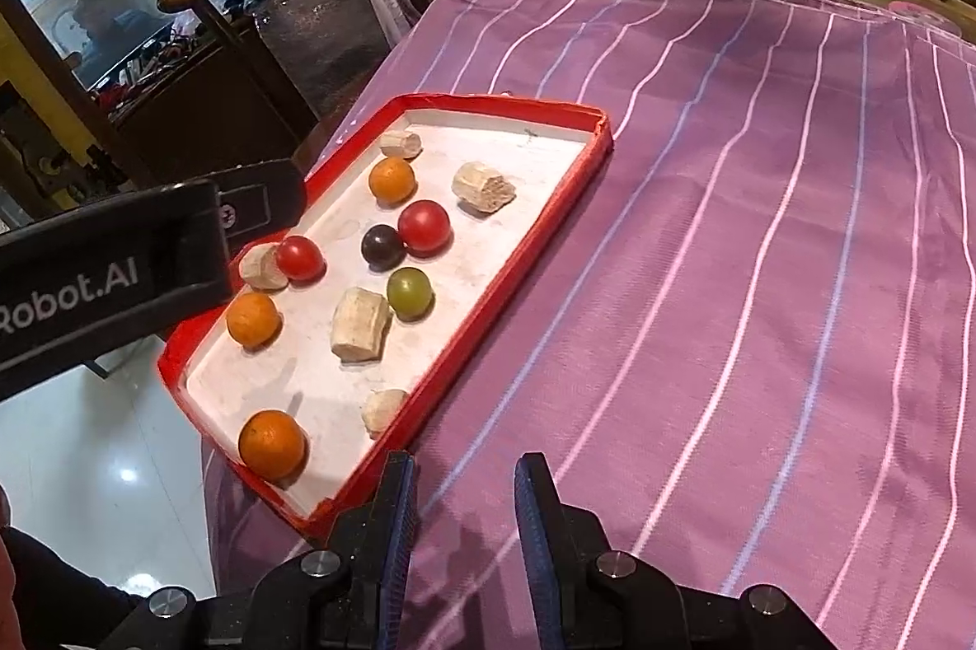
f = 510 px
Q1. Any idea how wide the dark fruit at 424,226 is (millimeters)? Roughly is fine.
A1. 31 mm.

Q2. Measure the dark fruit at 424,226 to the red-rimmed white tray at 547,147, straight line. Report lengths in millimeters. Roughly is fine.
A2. 114 mm.

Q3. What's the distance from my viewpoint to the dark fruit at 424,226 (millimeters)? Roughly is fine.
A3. 295 mm.

